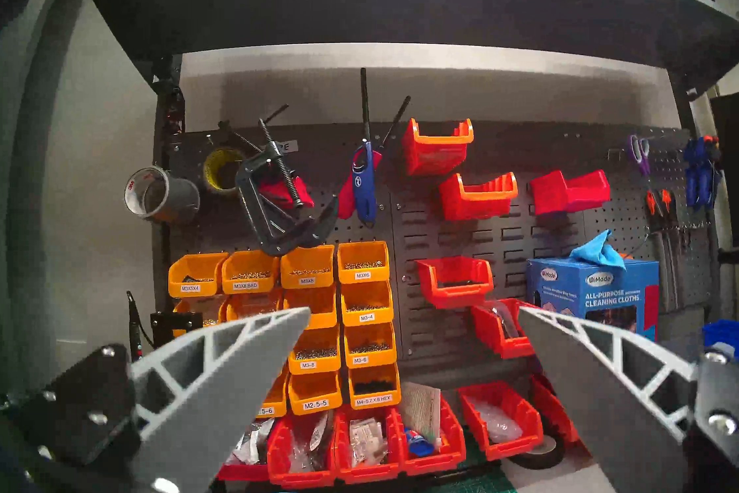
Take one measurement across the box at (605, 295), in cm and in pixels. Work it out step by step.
True span ≈ 24.6 cm
Edges: (526, 287), (658, 301)
Span in the image = √((658 − 526)² + (301 − 287)²) = 133 px
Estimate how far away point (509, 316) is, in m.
0.58
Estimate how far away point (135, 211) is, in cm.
45.1
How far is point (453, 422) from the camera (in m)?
0.52
